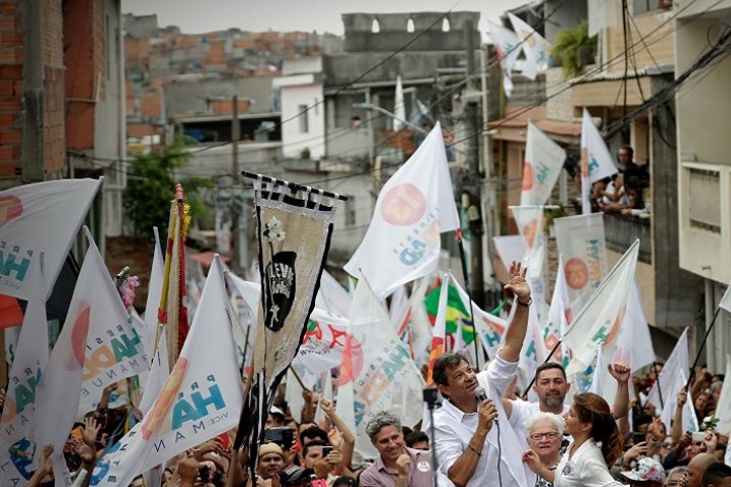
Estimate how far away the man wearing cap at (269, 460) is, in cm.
949.6
